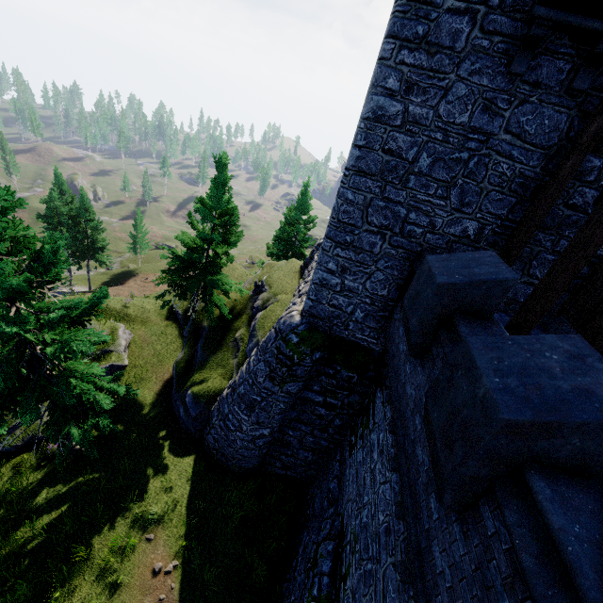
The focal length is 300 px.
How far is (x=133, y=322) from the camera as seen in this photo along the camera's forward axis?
69.2 ft

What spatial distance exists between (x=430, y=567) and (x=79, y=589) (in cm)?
1117

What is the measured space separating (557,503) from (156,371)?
18996 mm

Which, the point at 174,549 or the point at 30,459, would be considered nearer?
the point at 174,549

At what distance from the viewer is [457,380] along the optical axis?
394 centimetres

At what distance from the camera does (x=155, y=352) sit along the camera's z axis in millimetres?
19266

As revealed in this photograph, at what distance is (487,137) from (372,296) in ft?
16.7

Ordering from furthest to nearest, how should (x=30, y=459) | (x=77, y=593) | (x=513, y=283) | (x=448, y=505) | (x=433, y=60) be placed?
(x=30, y=459) → (x=77, y=593) → (x=433, y=60) → (x=513, y=283) → (x=448, y=505)

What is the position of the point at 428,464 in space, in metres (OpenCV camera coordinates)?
(2.09, 2.70, 4.97)

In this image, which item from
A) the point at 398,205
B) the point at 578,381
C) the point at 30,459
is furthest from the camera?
the point at 30,459

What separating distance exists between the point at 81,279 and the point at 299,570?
48832 millimetres

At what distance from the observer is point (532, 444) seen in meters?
3.06

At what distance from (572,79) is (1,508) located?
20.8 m

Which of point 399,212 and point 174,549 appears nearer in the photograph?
point 399,212

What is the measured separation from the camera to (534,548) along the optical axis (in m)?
2.79

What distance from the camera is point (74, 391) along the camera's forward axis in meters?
8.96

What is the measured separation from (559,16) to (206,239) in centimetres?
1333

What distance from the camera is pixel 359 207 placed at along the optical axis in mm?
8719

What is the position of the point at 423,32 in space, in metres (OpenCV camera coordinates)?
(2.69, -5.92, 6.64)

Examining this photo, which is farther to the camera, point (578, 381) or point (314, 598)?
point (314, 598)

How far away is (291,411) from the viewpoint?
12.4 meters

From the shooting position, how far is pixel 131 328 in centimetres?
2025

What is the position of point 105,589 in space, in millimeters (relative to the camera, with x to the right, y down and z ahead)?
(-6034, 8883, 9305)
